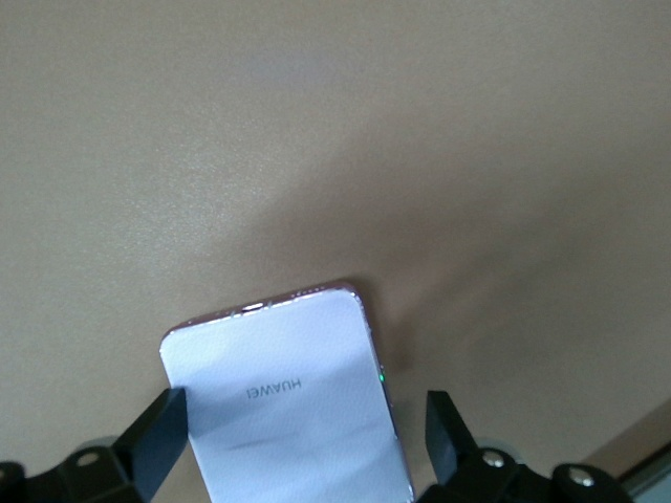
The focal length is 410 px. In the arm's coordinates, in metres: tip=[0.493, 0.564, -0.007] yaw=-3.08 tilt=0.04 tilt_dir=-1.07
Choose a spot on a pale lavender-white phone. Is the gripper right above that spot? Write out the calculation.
Pale lavender-white phone: at (280, 374)
Spot straight below the gripper: (311, 400)
Gap right in the image ≈ -0.010 m
Gap up in the image ≈ 0.019 m
Image right, in the arm's axes = (cos(yaw), sin(yaw)) = (cos(-3.08), sin(-3.08)) = (-0.998, -0.062)
Image up, in the arm's axes = (-sin(yaw), cos(yaw)) = (0.062, -0.998)
Move = gap right · image right + gap up · image up = -0.010 · (-0.998, -0.062) + 0.019 · (0.062, -0.998) = (0.011, -0.018) m
Target = tip + move = (0.493, 0.564) + (0.011, -0.018) = (0.504, 0.546) m
Distance to move = √(0.011² + (-0.018)²) = 0.021 m
Lined up (within 0.02 m)? 0.021 ≥ 0.02, so no
